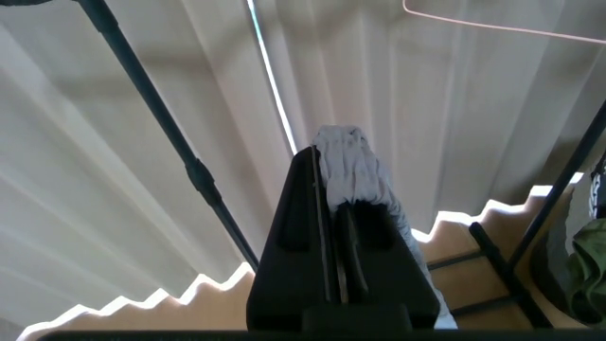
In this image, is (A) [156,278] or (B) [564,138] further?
(A) [156,278]

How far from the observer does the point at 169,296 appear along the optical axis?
124.0 cm

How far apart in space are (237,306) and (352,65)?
960 millimetres

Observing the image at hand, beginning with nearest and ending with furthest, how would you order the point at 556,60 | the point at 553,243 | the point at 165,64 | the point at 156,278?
1. the point at 165,64
2. the point at 556,60
3. the point at 553,243
4. the point at 156,278

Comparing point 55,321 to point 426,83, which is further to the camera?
point 55,321

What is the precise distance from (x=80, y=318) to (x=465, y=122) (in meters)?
1.617

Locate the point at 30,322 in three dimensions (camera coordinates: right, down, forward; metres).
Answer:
(-1.120, 0.639, 1.272)

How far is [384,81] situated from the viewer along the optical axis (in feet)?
2.393

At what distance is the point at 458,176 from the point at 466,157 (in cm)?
9.1

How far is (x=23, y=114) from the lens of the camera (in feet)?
2.130

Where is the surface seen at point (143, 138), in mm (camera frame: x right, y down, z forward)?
(-371, -75, 730)

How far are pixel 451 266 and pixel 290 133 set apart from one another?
2.572ft

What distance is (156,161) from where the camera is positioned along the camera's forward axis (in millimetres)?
785

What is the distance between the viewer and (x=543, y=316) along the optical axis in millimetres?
917

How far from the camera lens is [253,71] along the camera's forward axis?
65.2 cm

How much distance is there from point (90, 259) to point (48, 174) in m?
0.390

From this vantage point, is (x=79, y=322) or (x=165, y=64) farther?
(x=79, y=322)

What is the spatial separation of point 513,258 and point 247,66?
98.3cm

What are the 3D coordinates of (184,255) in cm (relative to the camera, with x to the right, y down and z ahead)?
(-42.1, 31.3, 112.3)

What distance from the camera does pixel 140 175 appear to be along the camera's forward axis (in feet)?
2.616

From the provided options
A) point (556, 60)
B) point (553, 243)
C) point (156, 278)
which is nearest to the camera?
point (556, 60)

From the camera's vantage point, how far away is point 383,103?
77.3cm

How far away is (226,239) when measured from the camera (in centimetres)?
109.0
